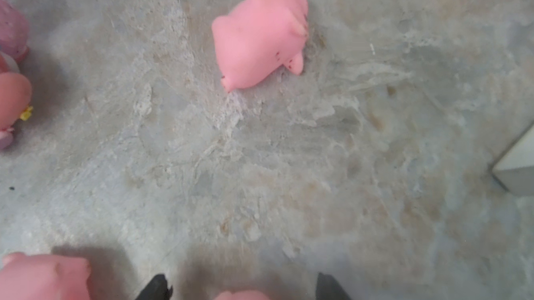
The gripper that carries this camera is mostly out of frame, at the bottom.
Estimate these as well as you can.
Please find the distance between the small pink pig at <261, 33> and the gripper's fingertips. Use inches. About 3.5 inches from the small pink pig at <261, 33>.
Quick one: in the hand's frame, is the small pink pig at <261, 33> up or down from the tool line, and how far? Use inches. For the arm to point straight at the small pink pig at <261, 33>, its up/down shift in the gripper's frame is 3.0 inches up.
